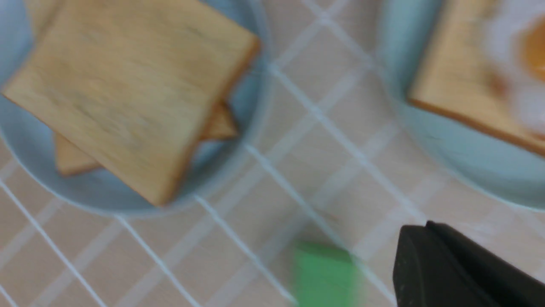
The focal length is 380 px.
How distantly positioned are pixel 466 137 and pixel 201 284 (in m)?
0.190

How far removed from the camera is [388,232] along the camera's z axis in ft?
0.797

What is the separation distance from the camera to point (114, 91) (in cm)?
22.2

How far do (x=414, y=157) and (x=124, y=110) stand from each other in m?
0.178

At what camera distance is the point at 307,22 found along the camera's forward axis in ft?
0.875

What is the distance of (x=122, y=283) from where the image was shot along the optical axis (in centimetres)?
25.7

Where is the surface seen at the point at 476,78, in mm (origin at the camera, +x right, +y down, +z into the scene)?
(110, -44, 212)

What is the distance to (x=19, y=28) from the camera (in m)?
0.250

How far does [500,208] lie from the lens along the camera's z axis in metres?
0.236

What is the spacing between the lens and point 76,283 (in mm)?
260

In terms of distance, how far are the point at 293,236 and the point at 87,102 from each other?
0.486ft

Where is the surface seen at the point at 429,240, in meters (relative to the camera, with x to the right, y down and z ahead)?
(0.041, 0.022, 0.104)

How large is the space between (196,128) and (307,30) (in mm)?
109

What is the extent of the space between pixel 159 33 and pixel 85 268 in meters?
0.163

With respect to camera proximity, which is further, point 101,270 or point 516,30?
point 101,270

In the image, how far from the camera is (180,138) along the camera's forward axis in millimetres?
219

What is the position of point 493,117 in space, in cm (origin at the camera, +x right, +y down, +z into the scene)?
(11.7, -2.2, 20.7)

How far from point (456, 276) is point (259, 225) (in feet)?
0.563

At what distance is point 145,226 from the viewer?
0.850ft
